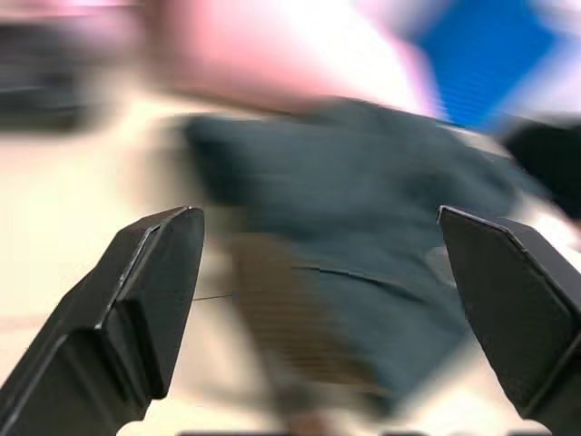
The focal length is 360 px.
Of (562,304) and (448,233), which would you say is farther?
(448,233)

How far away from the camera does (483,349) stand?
0.080 metres

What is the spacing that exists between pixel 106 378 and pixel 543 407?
7.7 centimetres

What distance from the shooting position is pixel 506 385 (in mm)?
71

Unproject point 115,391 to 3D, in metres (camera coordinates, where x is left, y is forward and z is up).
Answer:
(0.030, 0.062, -0.031)

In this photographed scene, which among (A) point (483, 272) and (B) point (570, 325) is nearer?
(B) point (570, 325)

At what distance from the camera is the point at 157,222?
7.4 centimetres

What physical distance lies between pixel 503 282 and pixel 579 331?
0.057 ft

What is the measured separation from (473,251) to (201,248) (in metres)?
0.070

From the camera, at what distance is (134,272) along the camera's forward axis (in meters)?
0.062

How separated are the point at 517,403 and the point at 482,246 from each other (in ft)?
0.103

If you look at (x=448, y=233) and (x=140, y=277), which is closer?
(x=140, y=277)

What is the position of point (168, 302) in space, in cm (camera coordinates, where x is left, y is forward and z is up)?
(2.4, 7.2, -1.7)

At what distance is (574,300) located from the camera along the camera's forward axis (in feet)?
0.186

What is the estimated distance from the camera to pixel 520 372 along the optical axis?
6.7 centimetres

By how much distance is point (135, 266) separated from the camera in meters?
0.063

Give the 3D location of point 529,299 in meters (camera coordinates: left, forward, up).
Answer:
(-0.044, 0.064, -0.015)

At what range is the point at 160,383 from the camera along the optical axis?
6.9cm

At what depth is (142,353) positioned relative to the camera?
0.064 meters
